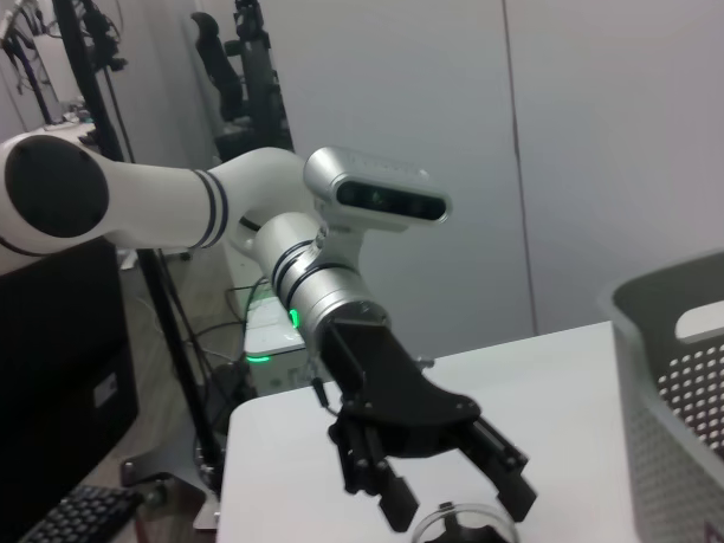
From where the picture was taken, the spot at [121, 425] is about 100.4 cm away.
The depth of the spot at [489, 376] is 75.0 cm.
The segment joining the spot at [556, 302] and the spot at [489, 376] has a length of 15.9 cm.
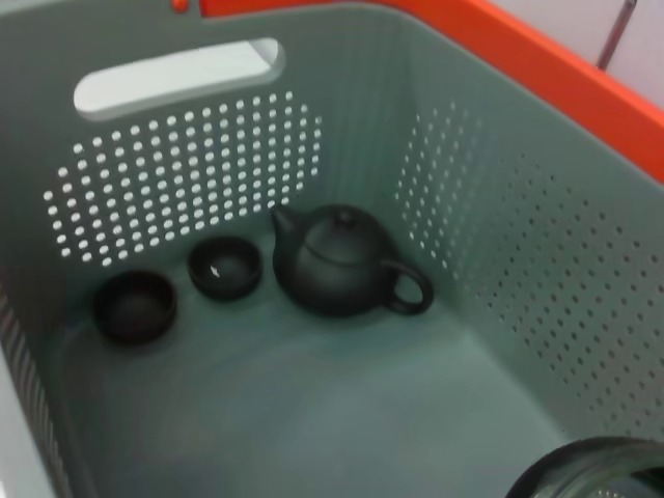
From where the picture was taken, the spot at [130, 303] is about 38.5 cm away.
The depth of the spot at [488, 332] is 40.6 cm.
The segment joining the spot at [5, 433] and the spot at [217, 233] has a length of 25.3 cm.
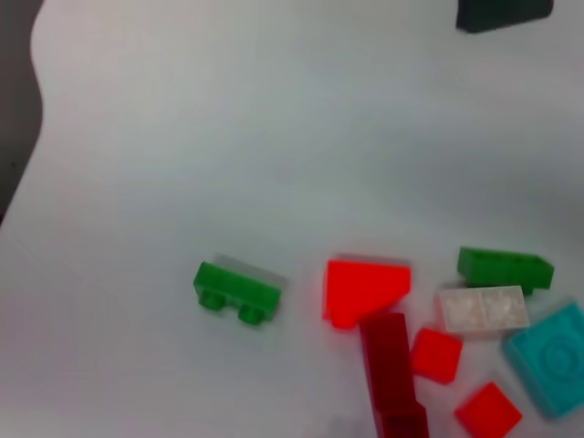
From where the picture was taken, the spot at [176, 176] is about 23.2 cm away.
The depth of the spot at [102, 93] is 24.5 cm.
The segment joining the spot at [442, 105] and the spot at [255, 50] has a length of 9.0 cm.
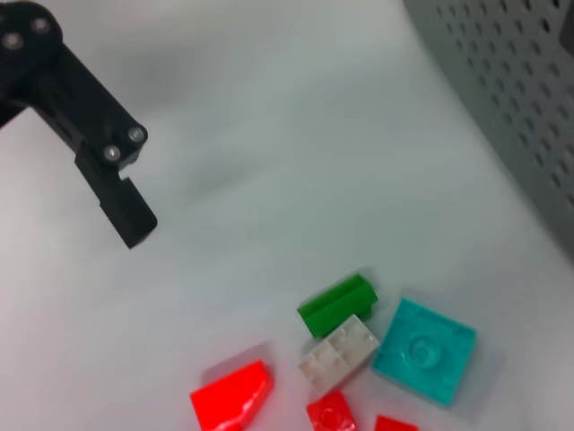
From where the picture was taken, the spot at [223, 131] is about 28.1 cm away.
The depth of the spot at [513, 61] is 18.5 cm.
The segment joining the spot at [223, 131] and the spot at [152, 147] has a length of 3.8 cm.
